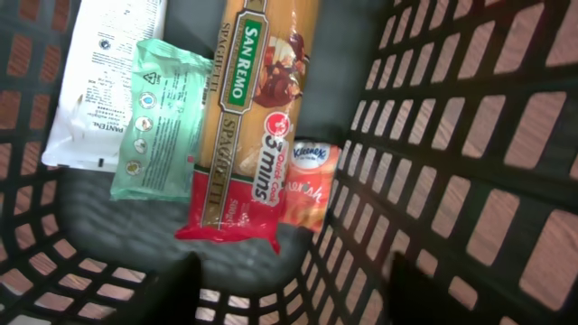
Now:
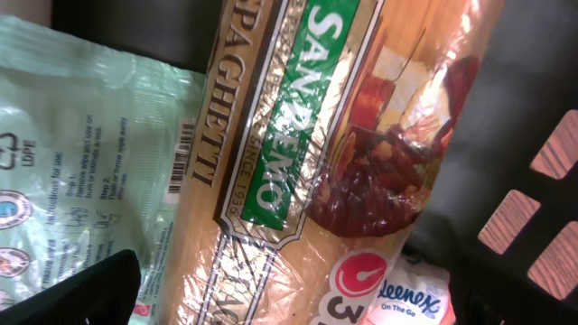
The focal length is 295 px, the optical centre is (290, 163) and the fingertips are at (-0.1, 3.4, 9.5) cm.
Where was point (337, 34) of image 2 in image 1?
[255, 34]
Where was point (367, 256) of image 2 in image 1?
[277, 115]
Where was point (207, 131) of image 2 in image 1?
[214, 72]
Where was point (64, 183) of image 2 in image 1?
[166, 92]
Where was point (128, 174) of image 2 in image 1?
[187, 91]
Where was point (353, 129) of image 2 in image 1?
[265, 66]
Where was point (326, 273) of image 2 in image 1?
[262, 124]
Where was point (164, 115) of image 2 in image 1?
[200, 73]
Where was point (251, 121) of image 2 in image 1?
[229, 66]
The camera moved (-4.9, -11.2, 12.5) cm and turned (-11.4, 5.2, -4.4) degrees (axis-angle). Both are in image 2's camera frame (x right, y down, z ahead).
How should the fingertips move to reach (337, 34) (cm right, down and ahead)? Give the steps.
Same point in image 1: (255, 34)
Lens distortion: small
Without the rotation = (255, 34) rotated by (11.4, -5.2, 4.4) degrees = (235, -50)
Shift in x = 235 - 337 = -102 px
Pixels from centre = 235 - 290 = -55 px
Depth = (focal length * move right - pixels from centre * move ahead) / shift = (295 * (-4.9) - (-55) * 12.5) / (-102) = (-1445.5 - (-687.5)) / (-102) = -758 / (-102) = 7.4 cm
Right of the camera = (x - centre x) * depth / focal length = (337 - 290) * 7.4 / 295 = 1.2 cm
Down from the camera = (y - centre y) * depth / focal length = (34 - 163) * 7.4 / 295 = -3.2 cm
Offset = (right, down, depth) - fingertips = (1.2, -3.2, 7.4) - (-0.1, 3.4, 9.5) = (1.3, -6.6, -2.1) cm
Would the fingertips close on that exact spot? no
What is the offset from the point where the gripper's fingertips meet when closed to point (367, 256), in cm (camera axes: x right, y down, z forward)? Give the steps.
Same point in image 1: (277, 115)
Lens distortion: small
Without the rotation = (277, 115) rotated by (11.4, -5.2, 4.4) degrees = (255, 49)
Shift in y = 49 - 256 = -207 px
Pixels from centre = 49 - 163 = -114 px
Depth = (focal length * move down - pixels from centre * move ahead) / shift = (295 * (-11.2) - (-114) * 12.5) / (-207) = (-3304 - (-1425)) / (-207) = -1879 / (-207) = 9.1 cm
Right of the camera = (x - centre x) * depth / focal length = (367 - 290) * 9.1 / 295 = 2.4 cm
Down from the camera = (y - centre y) * depth / focal length = (256 - 163) * 9.1 / 295 = 2.9 cm
Offset = (right, down, depth) - fingertips = (2.4, 2.9, 9.1) - (-0.1, 3.4, 9.5) = (2.5, -0.5, -0.4) cm
Would the fingertips close on that exact spot? maybe
